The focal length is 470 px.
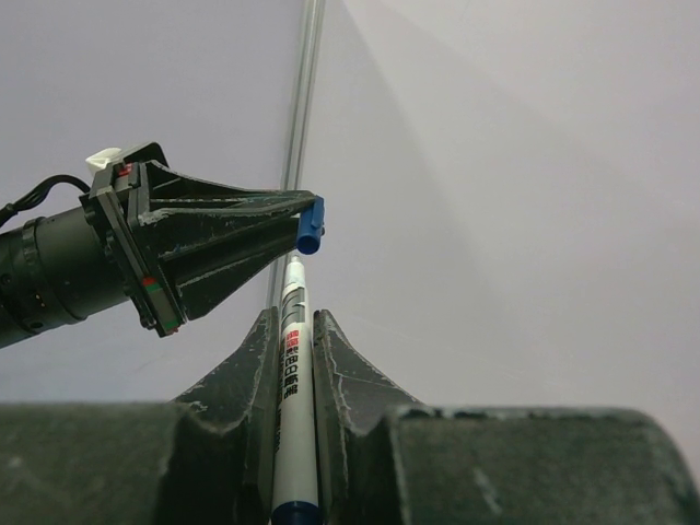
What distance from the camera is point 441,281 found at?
2.730 ft

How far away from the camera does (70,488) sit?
2.8cm

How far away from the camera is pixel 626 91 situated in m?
0.683

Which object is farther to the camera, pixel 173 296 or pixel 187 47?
pixel 187 47

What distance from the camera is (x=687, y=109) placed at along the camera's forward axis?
0.650 meters

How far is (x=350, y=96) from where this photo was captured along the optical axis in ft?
2.972

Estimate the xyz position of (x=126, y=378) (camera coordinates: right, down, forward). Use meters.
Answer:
(-0.371, 0.193, 0.747)

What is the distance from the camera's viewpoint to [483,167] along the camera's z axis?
787mm

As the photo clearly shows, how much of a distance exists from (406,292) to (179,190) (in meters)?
0.648

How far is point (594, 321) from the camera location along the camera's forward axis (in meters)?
0.717

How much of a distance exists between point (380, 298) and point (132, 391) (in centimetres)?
46.6

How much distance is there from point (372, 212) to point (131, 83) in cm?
45.9

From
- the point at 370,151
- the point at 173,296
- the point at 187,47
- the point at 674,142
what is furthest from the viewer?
the point at 370,151

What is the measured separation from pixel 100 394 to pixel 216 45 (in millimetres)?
597

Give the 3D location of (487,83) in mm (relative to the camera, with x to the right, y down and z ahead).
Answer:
(217, -286, 778)

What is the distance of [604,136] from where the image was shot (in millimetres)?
699

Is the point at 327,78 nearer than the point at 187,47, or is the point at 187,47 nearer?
the point at 187,47

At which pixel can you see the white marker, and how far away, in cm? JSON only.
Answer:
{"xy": [292, 373], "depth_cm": 11.8}
